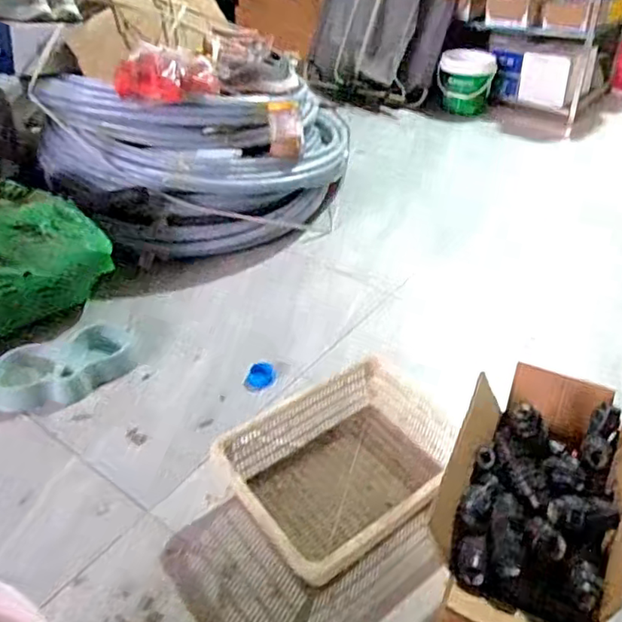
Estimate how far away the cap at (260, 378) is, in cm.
133.8
